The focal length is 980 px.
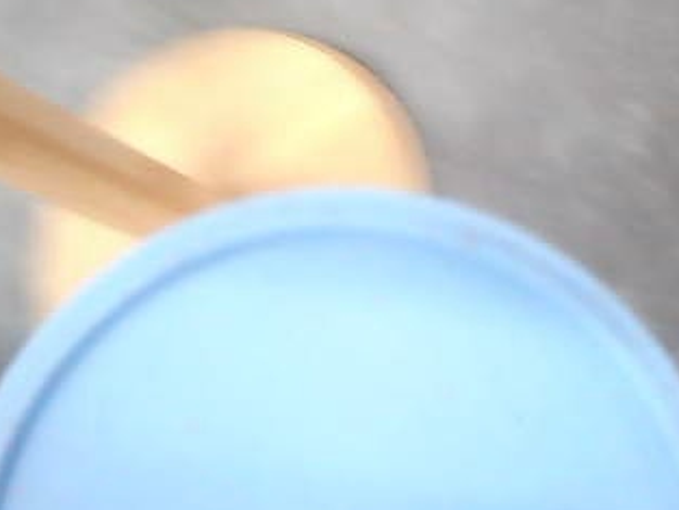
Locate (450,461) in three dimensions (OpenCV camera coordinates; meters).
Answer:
(0.008, 0.015, 0.072)

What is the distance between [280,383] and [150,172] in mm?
241

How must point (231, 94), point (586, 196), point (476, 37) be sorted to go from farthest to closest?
point (231, 94), point (476, 37), point (586, 196)

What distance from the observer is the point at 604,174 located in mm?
276

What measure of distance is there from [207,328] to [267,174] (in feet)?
0.794

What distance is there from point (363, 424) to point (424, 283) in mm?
11

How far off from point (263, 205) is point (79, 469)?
0.95 inches

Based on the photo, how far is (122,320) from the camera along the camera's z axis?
0.248 ft

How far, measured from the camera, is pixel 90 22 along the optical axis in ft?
1.257

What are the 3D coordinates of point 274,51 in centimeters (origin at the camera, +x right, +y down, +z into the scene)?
(-2.1, -6.7, 32.6)

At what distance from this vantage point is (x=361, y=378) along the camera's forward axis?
7.3 cm

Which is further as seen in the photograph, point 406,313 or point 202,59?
point 202,59

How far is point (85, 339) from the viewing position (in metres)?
0.075

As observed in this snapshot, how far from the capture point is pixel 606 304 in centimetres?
7.2

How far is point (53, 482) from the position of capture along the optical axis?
0.246 ft

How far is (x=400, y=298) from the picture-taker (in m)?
0.073

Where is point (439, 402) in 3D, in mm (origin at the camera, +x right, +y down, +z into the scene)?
(7, 11, 72)

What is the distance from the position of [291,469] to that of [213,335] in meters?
0.012

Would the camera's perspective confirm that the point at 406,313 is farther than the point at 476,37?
No

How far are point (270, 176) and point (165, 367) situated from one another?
0.242 metres

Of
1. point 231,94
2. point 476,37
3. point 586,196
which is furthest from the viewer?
point 231,94

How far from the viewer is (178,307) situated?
7.5 centimetres
